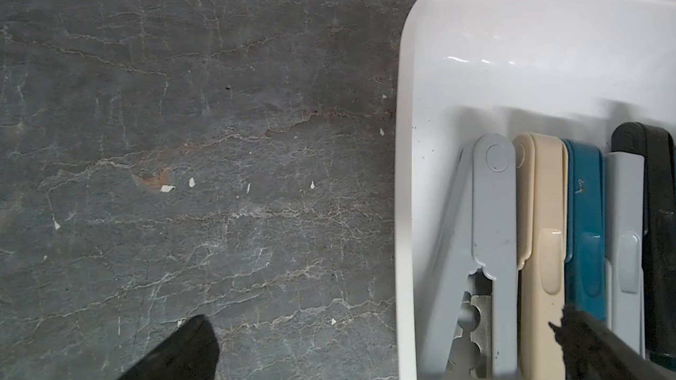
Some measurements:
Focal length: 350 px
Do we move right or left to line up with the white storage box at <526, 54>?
right
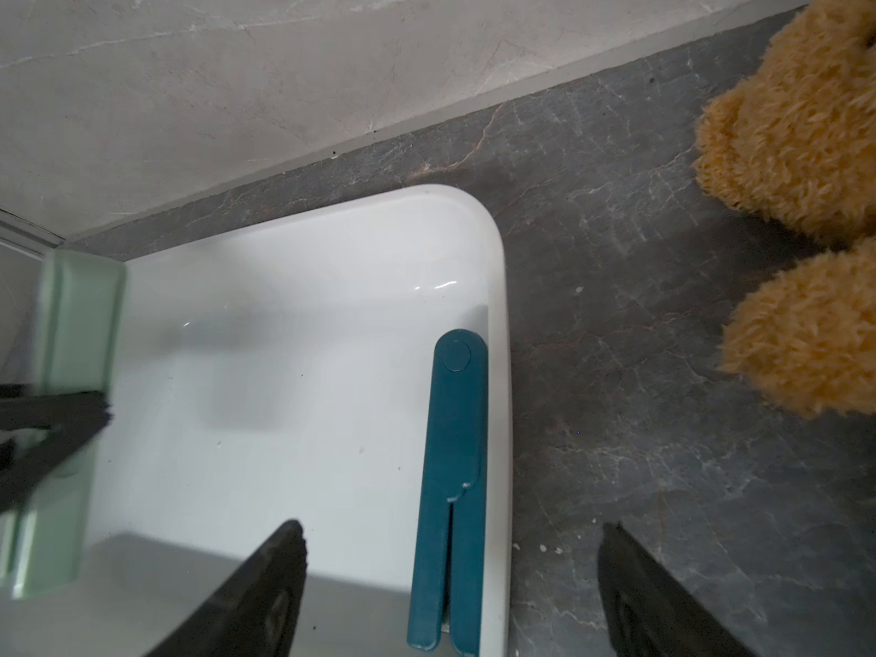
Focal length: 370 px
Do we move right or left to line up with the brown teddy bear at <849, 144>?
right
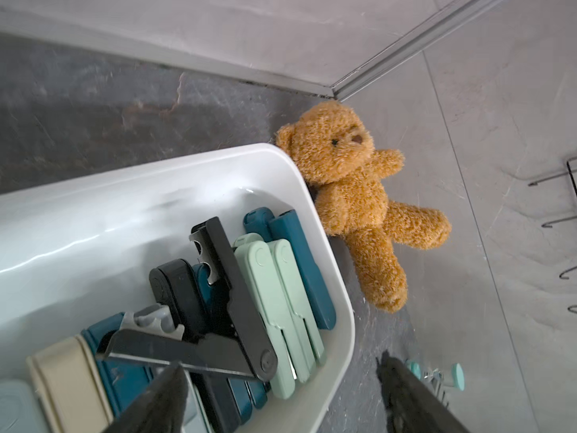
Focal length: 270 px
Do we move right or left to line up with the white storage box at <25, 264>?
left
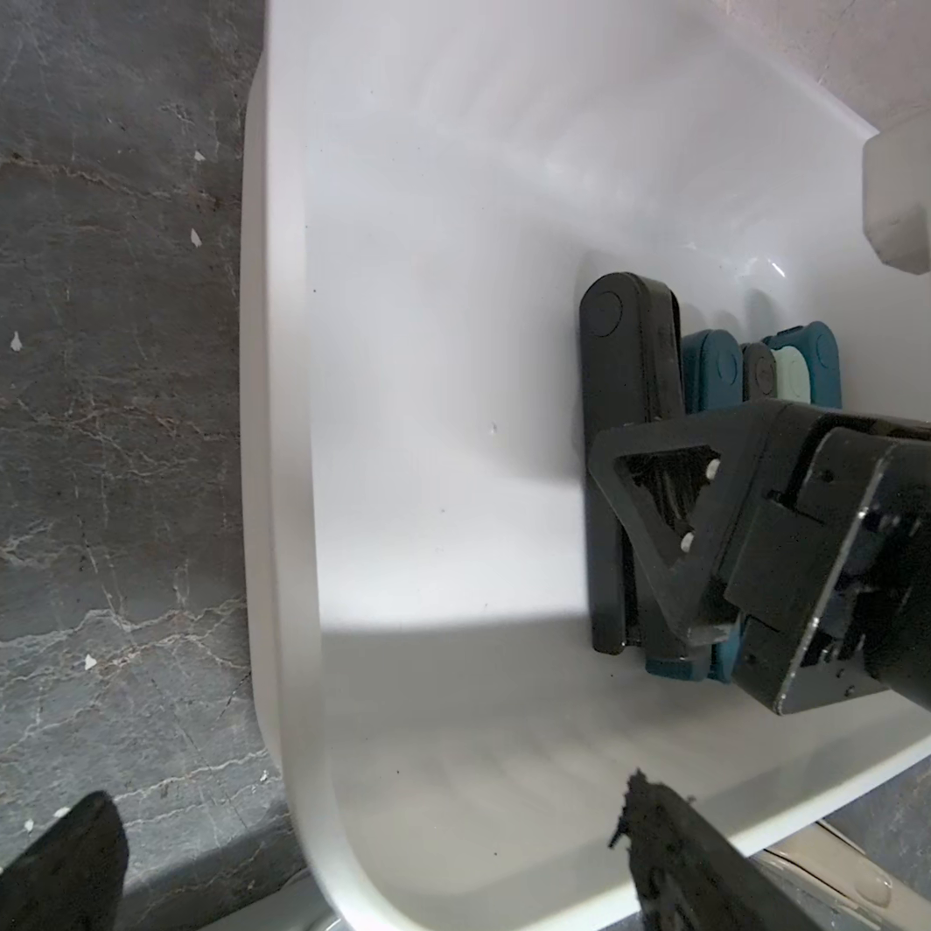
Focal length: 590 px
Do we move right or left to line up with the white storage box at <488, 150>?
right
